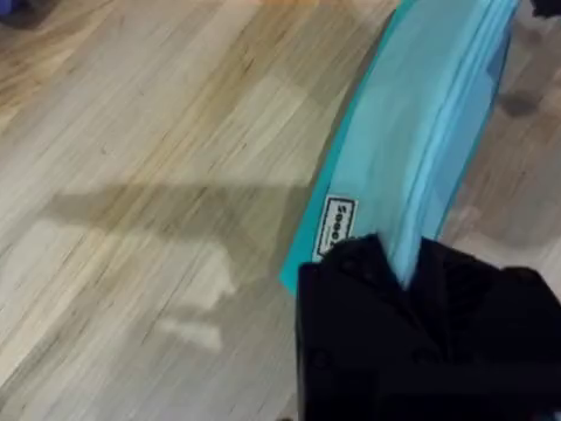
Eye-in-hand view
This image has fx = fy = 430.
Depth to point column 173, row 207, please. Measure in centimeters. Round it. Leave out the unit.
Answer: 26
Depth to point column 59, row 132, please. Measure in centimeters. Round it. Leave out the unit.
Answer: 25
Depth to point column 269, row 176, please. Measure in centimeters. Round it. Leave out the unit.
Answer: 27
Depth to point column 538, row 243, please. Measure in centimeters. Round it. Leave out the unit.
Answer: 29
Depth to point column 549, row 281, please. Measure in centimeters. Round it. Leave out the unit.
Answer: 29
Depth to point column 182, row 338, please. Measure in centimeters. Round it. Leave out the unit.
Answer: 25
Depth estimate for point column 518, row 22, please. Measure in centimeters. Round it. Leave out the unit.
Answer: 30
